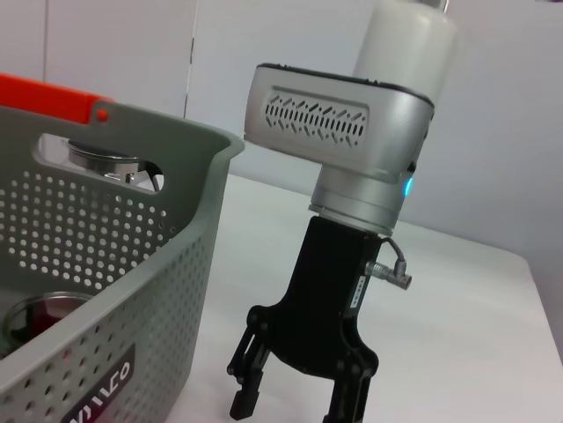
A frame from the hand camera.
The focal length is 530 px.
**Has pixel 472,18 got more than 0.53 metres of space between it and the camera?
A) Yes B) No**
A

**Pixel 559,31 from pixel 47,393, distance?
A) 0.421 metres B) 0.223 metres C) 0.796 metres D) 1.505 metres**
C

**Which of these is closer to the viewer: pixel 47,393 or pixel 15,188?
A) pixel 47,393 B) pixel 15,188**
A

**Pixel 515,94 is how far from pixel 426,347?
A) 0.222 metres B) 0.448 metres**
B

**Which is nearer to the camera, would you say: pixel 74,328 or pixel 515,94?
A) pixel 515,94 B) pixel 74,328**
B

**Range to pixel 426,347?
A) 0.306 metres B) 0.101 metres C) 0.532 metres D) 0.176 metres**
C

